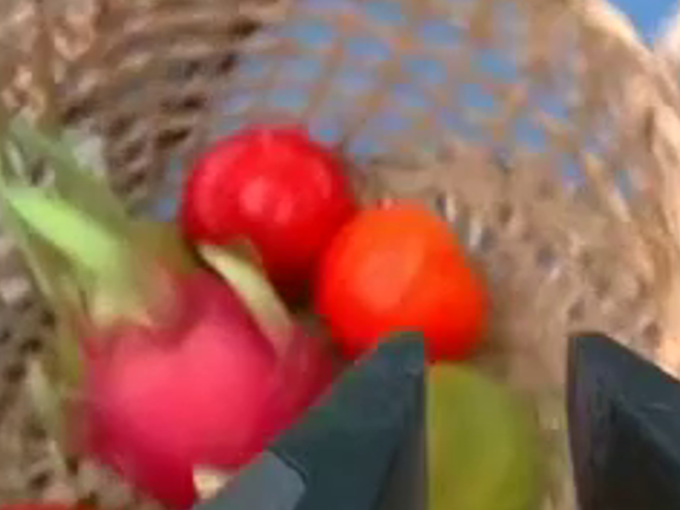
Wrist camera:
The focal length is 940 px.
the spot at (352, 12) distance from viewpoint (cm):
38
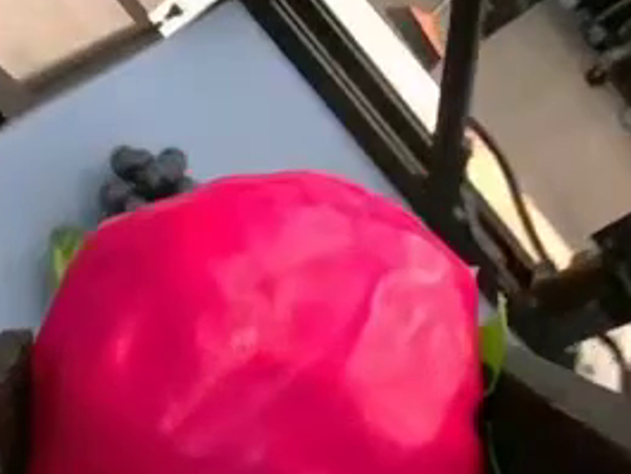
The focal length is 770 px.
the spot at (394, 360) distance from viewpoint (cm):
8
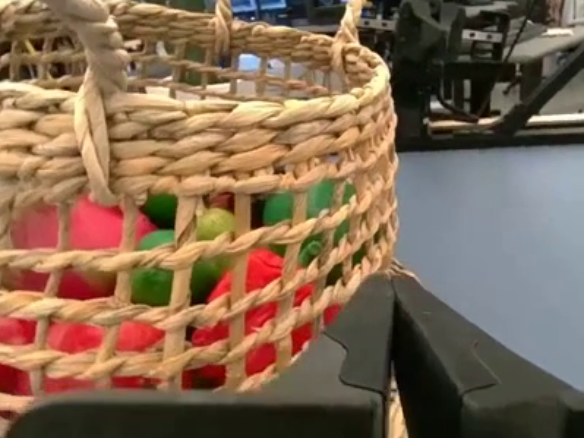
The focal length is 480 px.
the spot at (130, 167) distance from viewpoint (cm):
16
